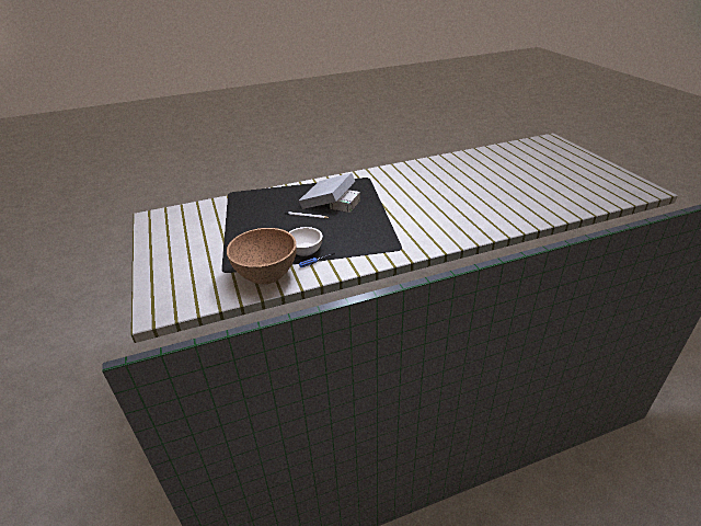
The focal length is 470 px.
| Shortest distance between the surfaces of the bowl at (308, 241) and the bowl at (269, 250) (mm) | 15 |
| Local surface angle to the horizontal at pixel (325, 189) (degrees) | 22 |
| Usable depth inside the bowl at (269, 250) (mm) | 79 |
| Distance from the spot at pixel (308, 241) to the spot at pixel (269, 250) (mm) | 118 |
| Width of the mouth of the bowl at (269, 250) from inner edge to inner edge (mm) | 153 |
